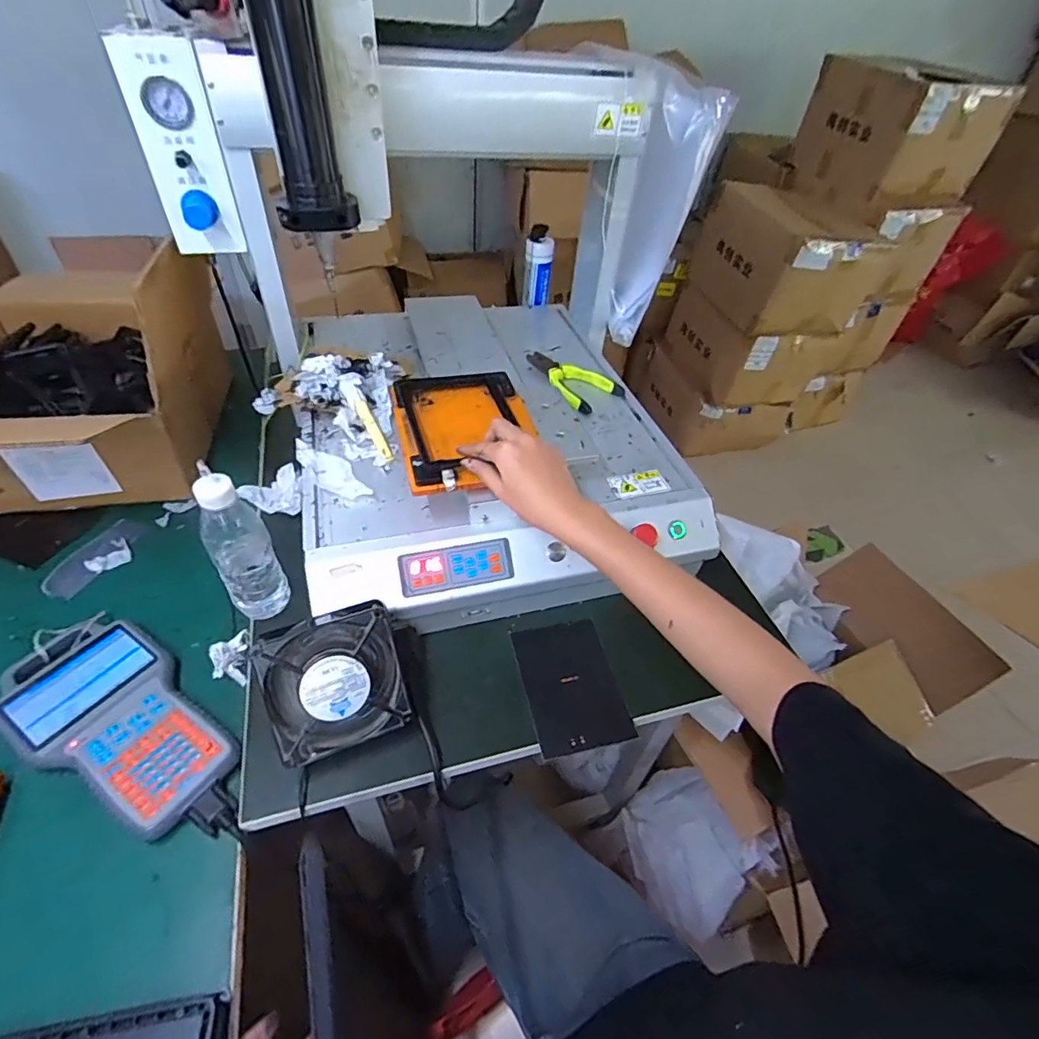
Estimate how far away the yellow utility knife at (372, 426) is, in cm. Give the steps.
Edges: (357, 399), (390, 463)
Actual size across the view ≈ 8.8 cm
Size in the image = √((390 - 357)² + (463 - 399)²) = 72 px
Focal length ≈ 530 px
Distance from the camera = focal length × actual size / size in the image = 530 × 8.8 / 72 = 64.8 cm
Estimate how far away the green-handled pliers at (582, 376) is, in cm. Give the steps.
Edges: (526, 359), (625, 395)
Actual size across the view ≈ 15.5 cm
Size in the image = √((625 - 526)² + (395 - 359)²) = 105 px
Distance from the camera = focal length × actual size / size in the image = 530 × 15.5 / 105 = 78.2 cm
